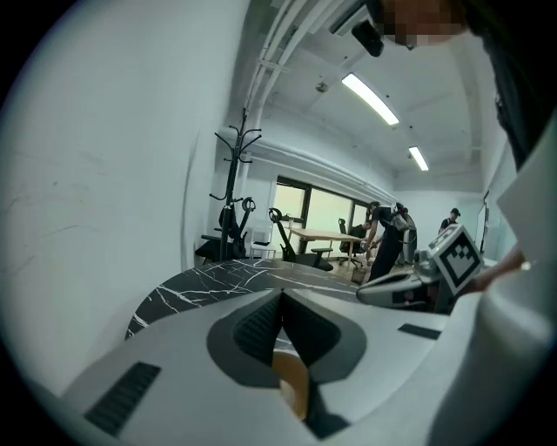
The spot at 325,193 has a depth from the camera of 322.8 cm.
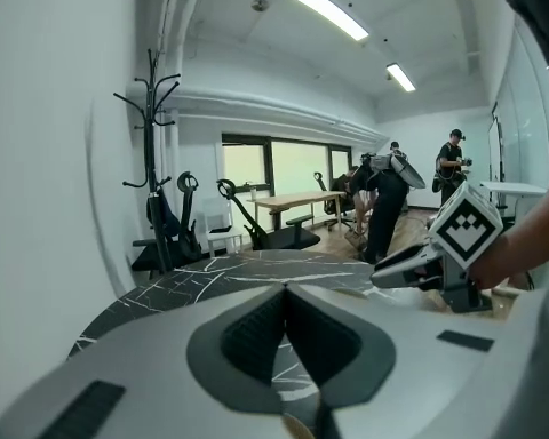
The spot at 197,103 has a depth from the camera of 166.0 cm.
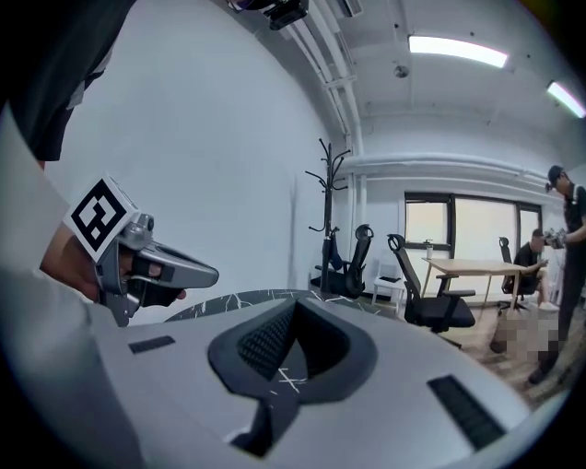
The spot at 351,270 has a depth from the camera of 134.5 cm.
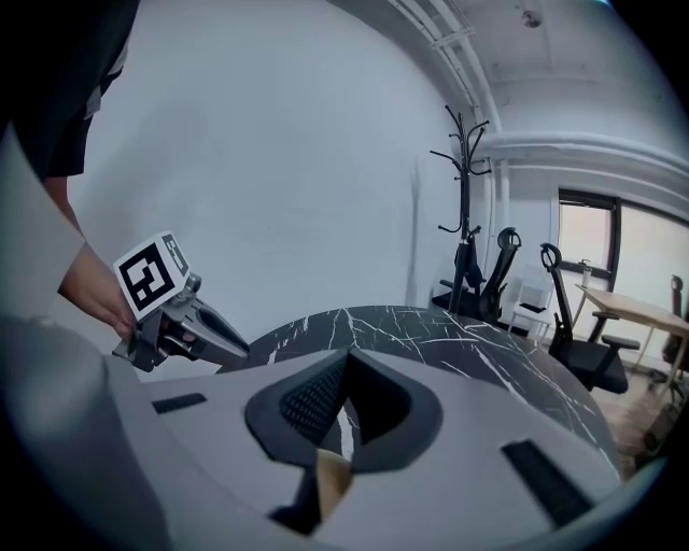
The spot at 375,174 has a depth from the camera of 74.0 cm.
